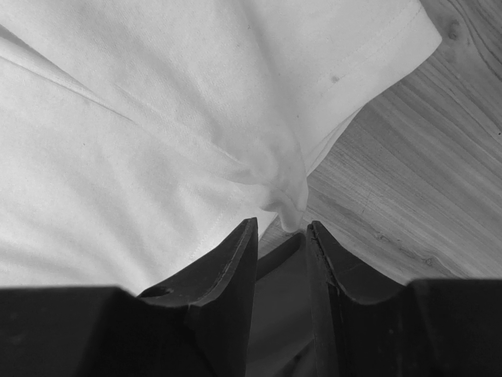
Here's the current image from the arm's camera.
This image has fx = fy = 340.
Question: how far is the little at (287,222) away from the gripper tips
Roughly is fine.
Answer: approximately 4 cm

